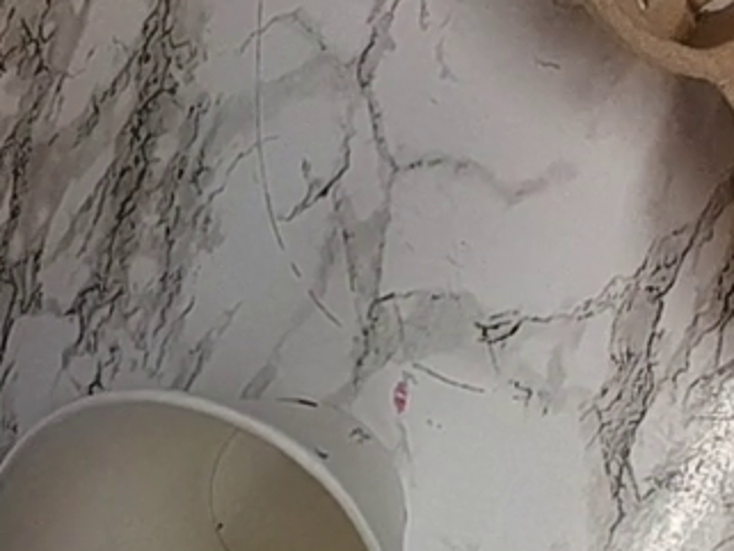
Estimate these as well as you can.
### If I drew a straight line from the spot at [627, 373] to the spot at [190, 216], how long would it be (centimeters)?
14.7

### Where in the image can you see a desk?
[495, 236]

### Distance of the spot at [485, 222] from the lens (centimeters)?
23.2

